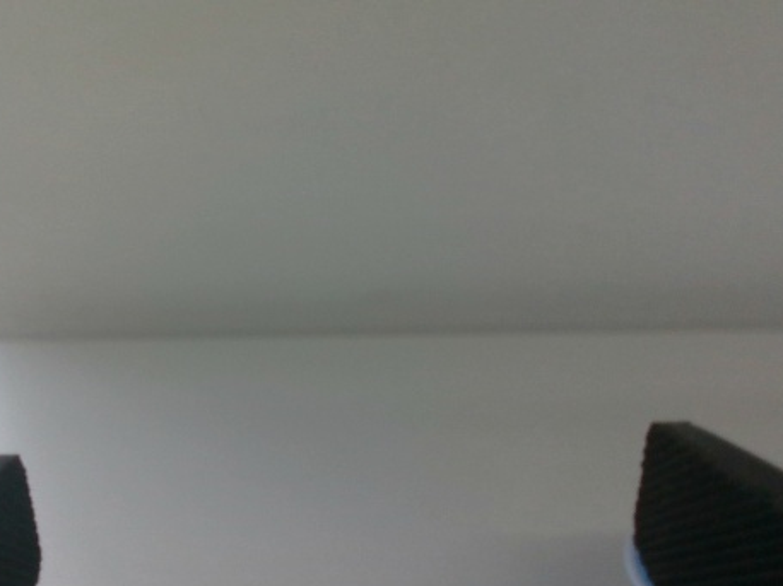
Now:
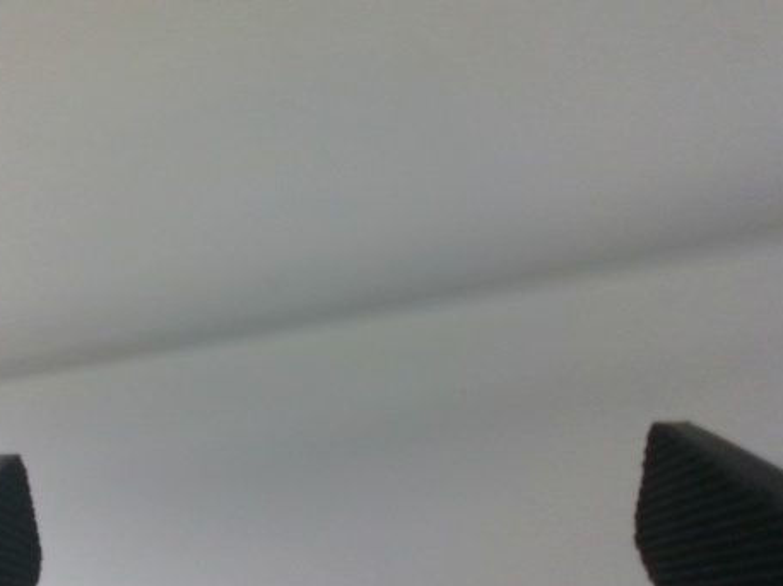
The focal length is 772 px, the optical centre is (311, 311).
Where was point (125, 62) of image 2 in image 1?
[285, 42]
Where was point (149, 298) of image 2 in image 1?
[257, 291]
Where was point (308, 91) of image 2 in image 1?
[448, 95]
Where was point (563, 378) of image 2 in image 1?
[689, 404]
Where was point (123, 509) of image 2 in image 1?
[205, 446]
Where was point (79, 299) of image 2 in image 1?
[191, 281]
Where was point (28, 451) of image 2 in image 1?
[116, 393]
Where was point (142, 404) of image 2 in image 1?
[236, 372]
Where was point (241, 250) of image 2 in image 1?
[356, 253]
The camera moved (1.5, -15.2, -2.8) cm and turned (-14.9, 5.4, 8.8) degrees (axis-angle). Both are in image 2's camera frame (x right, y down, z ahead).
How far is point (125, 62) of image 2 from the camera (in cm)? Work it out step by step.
Match in image 1: (285, 42)
Lens distortion: small
Without the rotation = (285, 42) rotated by (14.9, -5.4, -8.8) degrees = (138, -201)
Parallax in y = -201 - 62 = -263 px
Pixels from centre = -201 - 311 = -512 px
Depth = (focal length * move down - pixels from centre * move ahead) / parallax = (772 * (-15.2) - (-512) * (-2.8)) / (-263) = (-11734.4 - 1433.6) / (-263) = -13168 / (-263) = 50.1 cm
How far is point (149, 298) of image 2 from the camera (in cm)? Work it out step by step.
Match in image 1: (257, 291)
Lens distortion: small
Without the rotation = (257, 291) rotated by (14.9, -5.4, -8.8) degrees = (161, 98)
Parallax in y = 98 - 298 = -200 px
Pixels from centre = 98 - 311 = -213 px
Depth = (focal length * move down - pixels from centre * move ahead) / parallax = (772 * (-15.2) - (-213) * (-2.8)) / (-200) = (-11734.4 - 596.4) / (-200) = -12330.8 / (-200) = 61.7 cm
